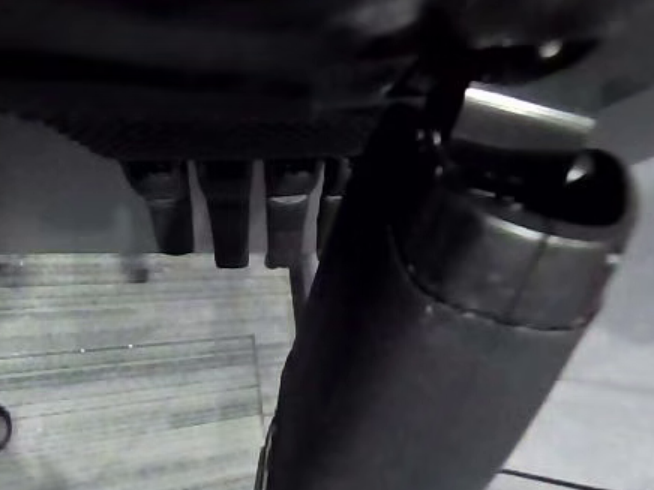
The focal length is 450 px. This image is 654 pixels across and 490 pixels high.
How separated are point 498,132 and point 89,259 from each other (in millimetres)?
664

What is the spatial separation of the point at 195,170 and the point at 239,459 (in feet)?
2.060

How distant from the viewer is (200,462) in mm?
617

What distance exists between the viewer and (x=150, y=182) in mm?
125

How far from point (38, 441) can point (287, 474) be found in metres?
0.627

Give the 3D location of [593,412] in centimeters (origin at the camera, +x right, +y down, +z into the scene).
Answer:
(19.9, 12.7, 34.3)

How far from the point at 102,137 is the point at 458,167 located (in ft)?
0.173

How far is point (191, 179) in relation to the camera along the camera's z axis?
135 mm

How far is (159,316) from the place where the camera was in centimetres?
64.0

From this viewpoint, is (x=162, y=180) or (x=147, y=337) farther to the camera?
(x=147, y=337)

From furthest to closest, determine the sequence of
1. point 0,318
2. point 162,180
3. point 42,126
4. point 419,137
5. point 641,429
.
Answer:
1. point 0,318
2. point 641,429
3. point 42,126
4. point 162,180
5. point 419,137

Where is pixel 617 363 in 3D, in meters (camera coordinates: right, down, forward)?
(0.207, 0.086, 0.332)

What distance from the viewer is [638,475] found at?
0.314 metres

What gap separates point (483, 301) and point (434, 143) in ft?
0.059

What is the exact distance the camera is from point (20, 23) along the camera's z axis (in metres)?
0.046

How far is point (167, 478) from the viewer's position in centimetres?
59.1

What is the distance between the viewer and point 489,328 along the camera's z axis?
1.93 inches

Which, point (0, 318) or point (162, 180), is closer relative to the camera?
point (162, 180)

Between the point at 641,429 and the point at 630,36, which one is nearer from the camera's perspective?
the point at 630,36

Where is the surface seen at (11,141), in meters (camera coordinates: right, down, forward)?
(-0.119, -0.039, 0.170)

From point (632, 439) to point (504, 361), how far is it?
353 mm

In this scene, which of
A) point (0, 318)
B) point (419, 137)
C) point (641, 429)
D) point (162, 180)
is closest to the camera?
point (419, 137)

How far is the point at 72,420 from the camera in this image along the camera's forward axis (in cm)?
55.4
